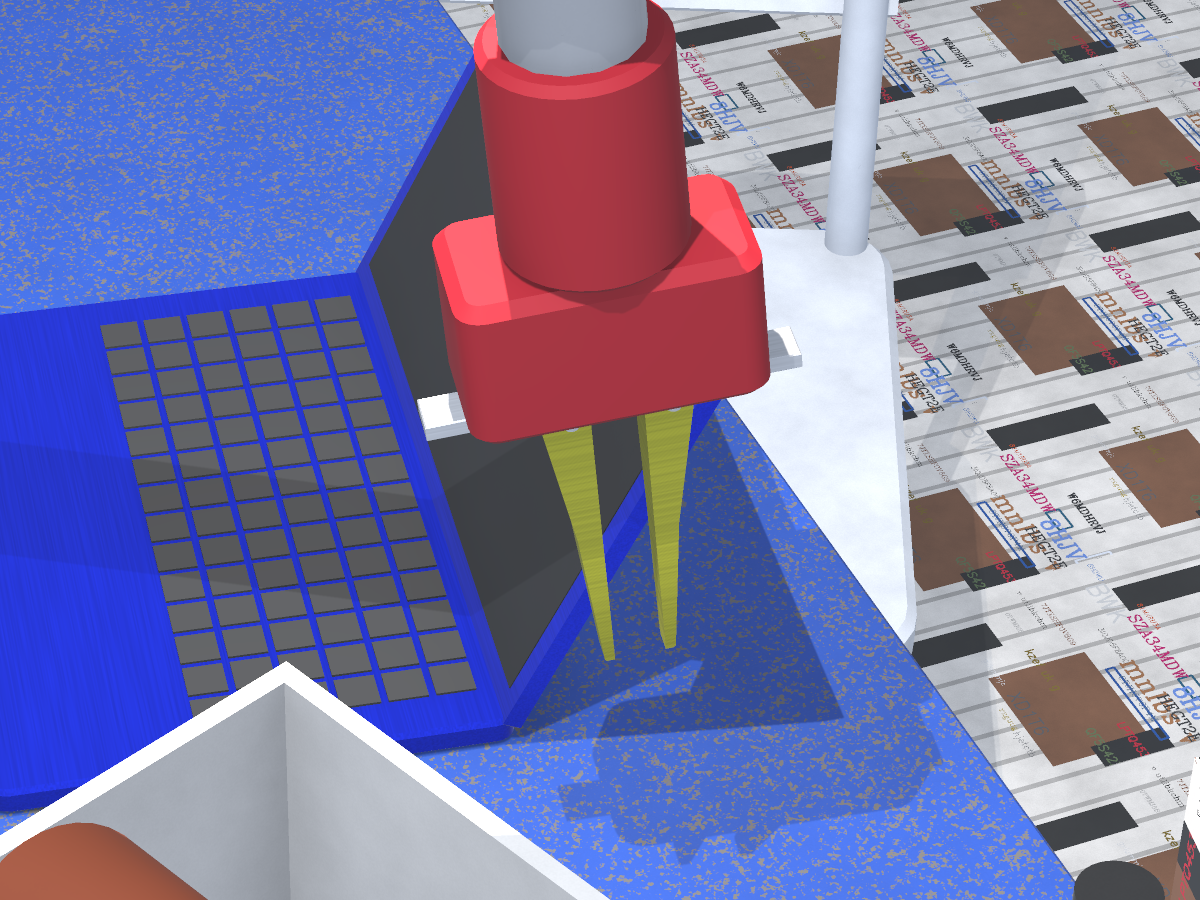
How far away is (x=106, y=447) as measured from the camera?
1654 millimetres

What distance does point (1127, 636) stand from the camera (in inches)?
116.61

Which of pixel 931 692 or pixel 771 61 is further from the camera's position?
pixel 771 61

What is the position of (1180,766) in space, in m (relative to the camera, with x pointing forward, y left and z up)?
(2.853, -0.421, -0.230)

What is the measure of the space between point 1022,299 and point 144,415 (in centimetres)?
171.3

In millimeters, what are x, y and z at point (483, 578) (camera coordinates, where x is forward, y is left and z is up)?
(1574, 47, -51)

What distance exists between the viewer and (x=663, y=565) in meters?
1.336

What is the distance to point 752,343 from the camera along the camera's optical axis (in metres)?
1.257

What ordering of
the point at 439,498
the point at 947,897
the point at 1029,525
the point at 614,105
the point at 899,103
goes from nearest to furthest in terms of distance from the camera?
the point at 614,105 → the point at 947,897 → the point at 439,498 → the point at 1029,525 → the point at 899,103

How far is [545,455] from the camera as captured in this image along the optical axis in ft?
5.087

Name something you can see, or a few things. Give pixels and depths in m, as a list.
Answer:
- laptop (280,507): 1.627 m

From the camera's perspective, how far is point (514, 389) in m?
1.248

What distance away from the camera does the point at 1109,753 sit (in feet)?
9.387

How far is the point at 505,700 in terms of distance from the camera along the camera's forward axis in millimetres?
1533

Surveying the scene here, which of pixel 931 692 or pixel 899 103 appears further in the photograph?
pixel 899 103

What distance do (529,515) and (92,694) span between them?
0.606 ft

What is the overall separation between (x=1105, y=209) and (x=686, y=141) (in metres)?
0.371

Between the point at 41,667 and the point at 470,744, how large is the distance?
0.172 m
